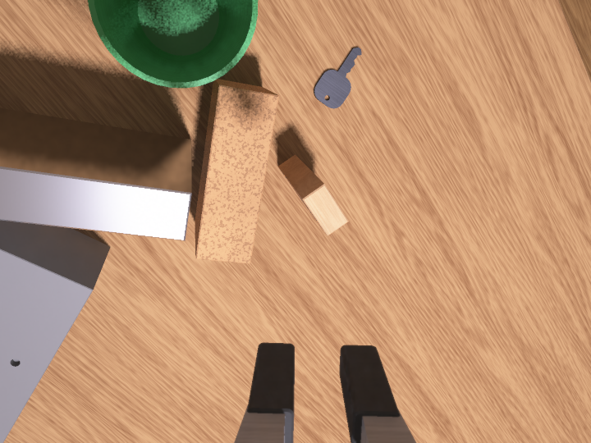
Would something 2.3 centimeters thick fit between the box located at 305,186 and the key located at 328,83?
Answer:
yes
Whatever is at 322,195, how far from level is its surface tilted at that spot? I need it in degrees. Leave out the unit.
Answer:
0
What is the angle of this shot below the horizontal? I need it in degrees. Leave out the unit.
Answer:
68
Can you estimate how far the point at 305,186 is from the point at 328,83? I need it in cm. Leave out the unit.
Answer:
9.9
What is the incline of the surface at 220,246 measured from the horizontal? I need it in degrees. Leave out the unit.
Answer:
0
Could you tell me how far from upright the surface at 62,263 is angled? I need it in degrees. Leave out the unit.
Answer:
0
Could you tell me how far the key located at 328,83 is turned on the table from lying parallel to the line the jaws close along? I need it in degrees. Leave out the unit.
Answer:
57
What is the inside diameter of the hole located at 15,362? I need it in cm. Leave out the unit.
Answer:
0.6
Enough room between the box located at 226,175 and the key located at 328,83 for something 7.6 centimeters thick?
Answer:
no
